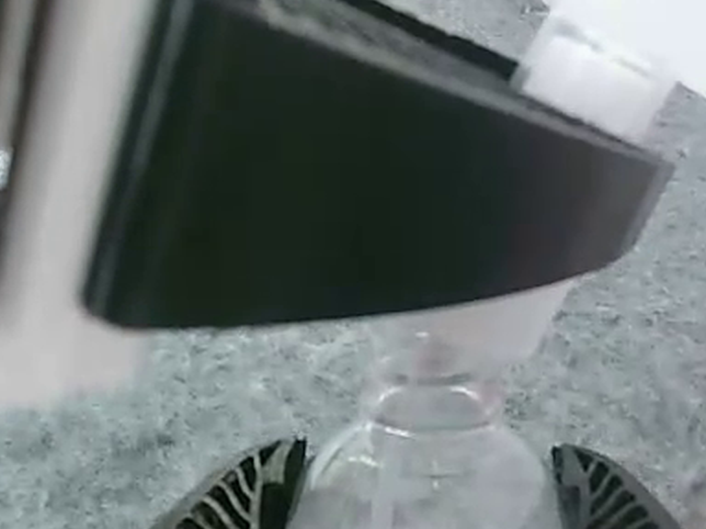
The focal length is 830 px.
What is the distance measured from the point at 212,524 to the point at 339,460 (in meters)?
0.019

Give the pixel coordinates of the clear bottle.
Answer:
[410, 460]

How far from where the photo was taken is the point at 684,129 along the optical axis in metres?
0.434

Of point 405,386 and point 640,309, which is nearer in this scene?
point 405,386

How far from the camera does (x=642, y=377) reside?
29.2cm

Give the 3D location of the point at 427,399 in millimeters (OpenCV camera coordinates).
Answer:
(10, 17, 106)

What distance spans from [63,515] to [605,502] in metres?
0.176

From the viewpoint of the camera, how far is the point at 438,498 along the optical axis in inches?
4.11

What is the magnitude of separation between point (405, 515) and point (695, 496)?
0.619 feet

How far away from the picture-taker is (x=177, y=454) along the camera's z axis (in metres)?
0.253

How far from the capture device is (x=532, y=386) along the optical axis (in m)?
0.283

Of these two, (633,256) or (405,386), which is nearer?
(405,386)

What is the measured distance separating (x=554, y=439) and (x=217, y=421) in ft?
0.354

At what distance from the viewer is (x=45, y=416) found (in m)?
0.261

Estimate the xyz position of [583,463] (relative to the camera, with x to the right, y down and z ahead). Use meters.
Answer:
(0.034, 0.030, 0.119)

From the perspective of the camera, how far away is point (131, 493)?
243mm

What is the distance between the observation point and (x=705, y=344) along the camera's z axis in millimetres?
309

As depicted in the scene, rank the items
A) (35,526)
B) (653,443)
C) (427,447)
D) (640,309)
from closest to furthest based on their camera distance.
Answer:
1. (427,447)
2. (35,526)
3. (653,443)
4. (640,309)
